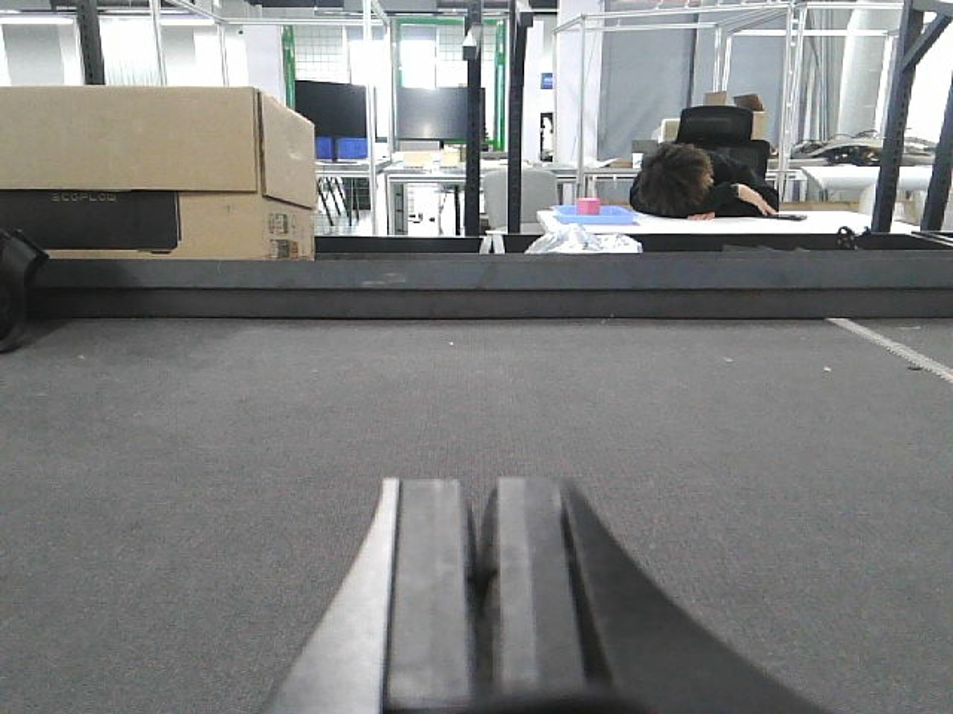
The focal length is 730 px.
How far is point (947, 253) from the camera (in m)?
0.937
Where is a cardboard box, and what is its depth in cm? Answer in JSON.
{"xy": [210, 164], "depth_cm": 91.8}
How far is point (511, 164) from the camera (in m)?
1.879
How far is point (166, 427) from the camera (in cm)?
60.4
